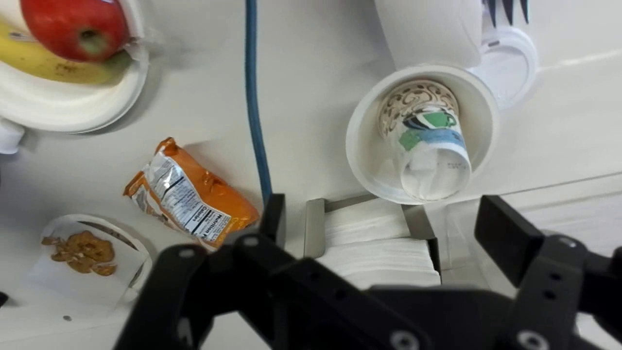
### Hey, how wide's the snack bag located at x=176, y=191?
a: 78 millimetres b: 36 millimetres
a

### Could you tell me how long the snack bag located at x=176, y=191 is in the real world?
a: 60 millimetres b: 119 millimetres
b

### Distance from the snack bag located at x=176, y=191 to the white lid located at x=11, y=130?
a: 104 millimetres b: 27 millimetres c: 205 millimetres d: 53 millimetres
c

